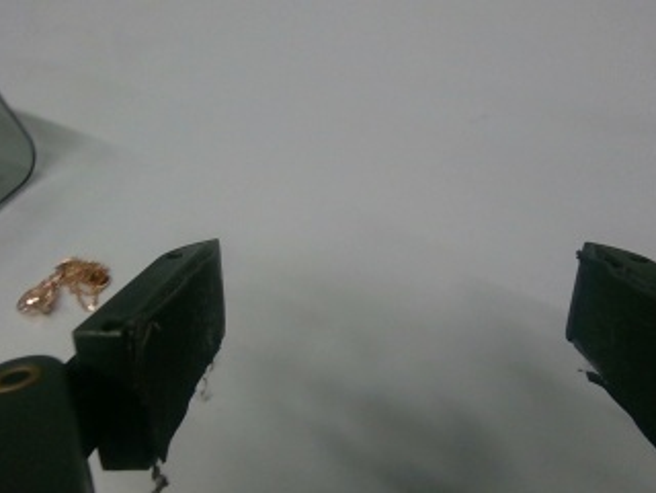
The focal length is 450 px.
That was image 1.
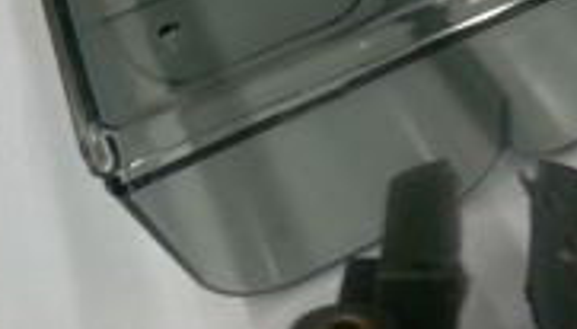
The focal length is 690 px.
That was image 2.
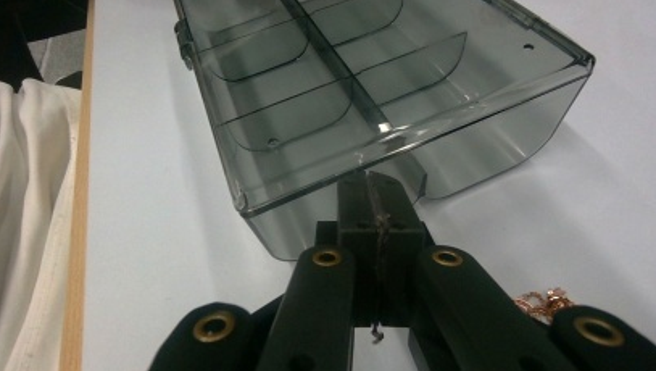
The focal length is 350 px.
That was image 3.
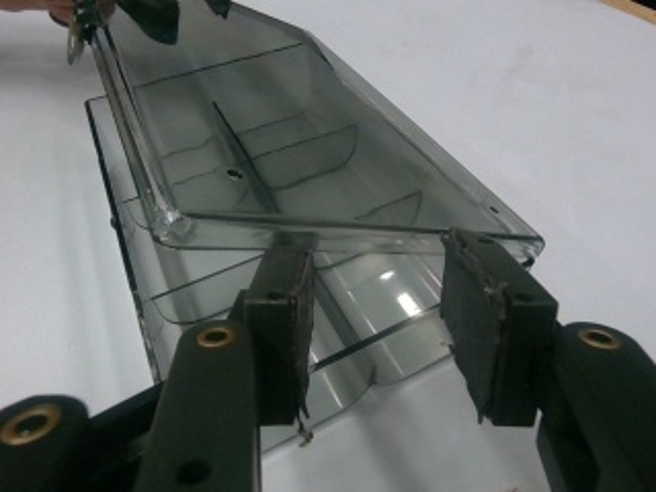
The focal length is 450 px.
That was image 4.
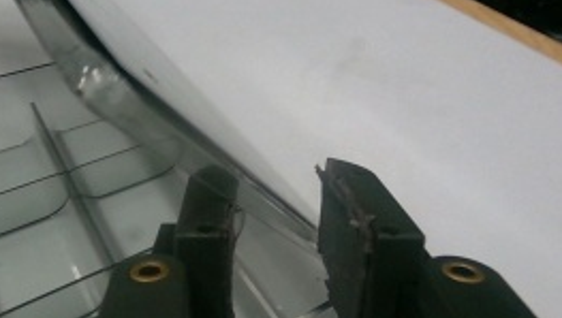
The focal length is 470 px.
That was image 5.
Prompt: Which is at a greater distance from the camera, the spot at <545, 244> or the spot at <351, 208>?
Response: The spot at <545, 244>.

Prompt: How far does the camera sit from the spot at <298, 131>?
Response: Roughly 284 mm.

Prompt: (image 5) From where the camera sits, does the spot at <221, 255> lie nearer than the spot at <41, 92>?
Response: Yes.

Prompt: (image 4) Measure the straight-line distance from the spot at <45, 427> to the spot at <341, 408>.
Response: Roughly 117 mm.

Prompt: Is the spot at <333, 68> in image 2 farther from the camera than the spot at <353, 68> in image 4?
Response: No.

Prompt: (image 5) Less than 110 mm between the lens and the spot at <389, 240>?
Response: Yes.

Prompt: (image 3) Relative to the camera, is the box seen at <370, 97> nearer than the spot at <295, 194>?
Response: No.

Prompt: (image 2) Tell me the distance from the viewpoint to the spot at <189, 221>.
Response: Roughly 108 mm.

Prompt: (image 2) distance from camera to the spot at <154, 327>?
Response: Roughly 139 mm.

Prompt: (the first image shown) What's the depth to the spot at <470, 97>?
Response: Roughly 216 mm.

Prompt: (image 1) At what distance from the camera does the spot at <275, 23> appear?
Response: Roughly 270 mm.

